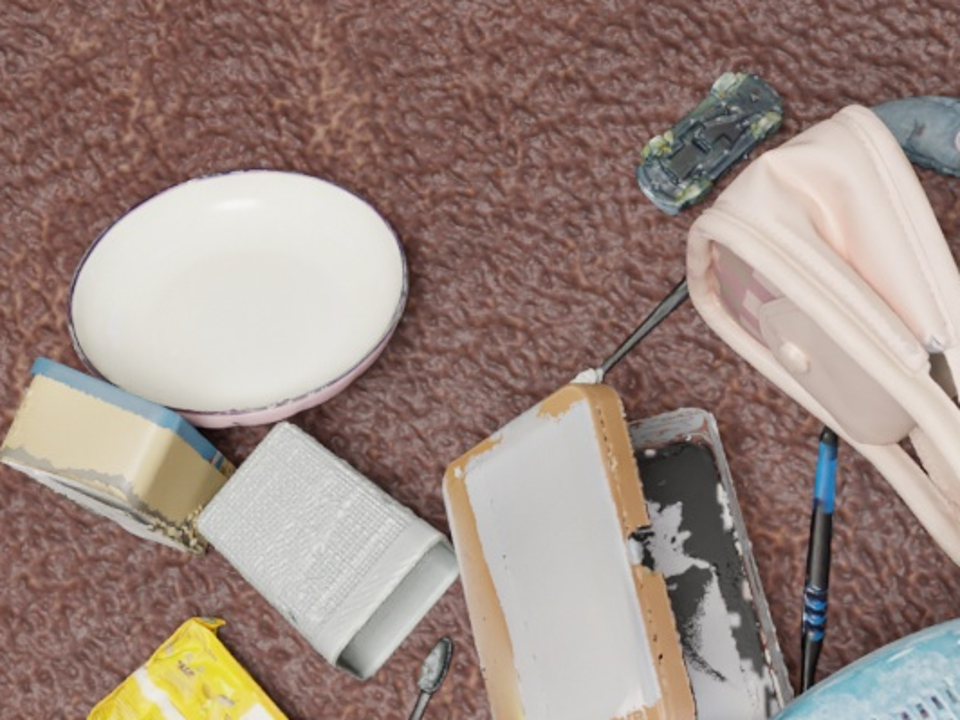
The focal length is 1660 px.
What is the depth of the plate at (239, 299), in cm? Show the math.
Endpoints: (68, 297), (407, 297)
Actual span ≈ 19.1 cm
Span in pixels = 407 - 68 = 339 px
Distance = focal length · actual span / span in pixels = 1660 · 19.1 / 339 = 93.5 cm
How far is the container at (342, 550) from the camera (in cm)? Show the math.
Endpoints: (235, 471), (417, 625)
Actual span ≈ 13.0 cm
Span in pixels = √((417 - 235)² + (625 - 471)²) = 238 px
Distance = focal length · actual span / span in pixels = 1660 · 13.0 / 238 = 90.7 cm
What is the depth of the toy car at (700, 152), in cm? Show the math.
Endpoints: (646, 197), (769, 85)
Actual span ≈ 9.3 cm
Span in pixels = √((769 - 646)² + (197 - 85)²) = 166 px
Distance = focal length · actual span / span in pixels = 1660 · 9.3 / 166 = 93.0 cm
